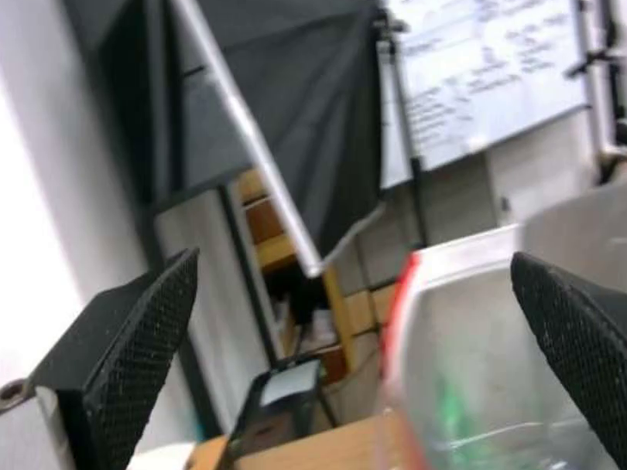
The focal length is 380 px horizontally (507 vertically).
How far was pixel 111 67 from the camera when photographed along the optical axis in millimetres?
835

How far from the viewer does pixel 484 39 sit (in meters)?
2.16

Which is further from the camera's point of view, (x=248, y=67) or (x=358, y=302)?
(x=358, y=302)

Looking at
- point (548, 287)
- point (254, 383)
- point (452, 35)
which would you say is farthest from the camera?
point (452, 35)

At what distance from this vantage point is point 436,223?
2613 mm

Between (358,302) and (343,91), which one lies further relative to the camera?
(358,302)

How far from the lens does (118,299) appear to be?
3.52 inches

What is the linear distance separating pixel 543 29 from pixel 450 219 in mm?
1005

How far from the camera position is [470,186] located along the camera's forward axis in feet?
8.32

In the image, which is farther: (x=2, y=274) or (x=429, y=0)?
(x=429, y=0)

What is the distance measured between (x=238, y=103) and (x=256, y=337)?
68.8cm

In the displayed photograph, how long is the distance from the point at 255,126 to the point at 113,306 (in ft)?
2.60

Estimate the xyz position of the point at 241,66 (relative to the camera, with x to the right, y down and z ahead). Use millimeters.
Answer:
(-164, -289, 866)

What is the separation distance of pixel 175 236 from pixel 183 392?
303 mm

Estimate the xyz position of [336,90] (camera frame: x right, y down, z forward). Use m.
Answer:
(0.057, -0.266, 0.932)

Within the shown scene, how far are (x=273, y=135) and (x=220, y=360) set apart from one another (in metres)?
0.53

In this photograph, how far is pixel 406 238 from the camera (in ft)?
8.84

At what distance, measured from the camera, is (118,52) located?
840mm

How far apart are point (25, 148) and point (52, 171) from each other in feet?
0.16

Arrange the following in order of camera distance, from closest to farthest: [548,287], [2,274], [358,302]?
[548,287] → [2,274] → [358,302]

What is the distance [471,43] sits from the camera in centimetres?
217.0

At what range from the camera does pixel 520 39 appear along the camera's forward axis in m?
2.14

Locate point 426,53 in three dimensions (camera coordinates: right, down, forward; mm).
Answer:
(673, -804, 2218)
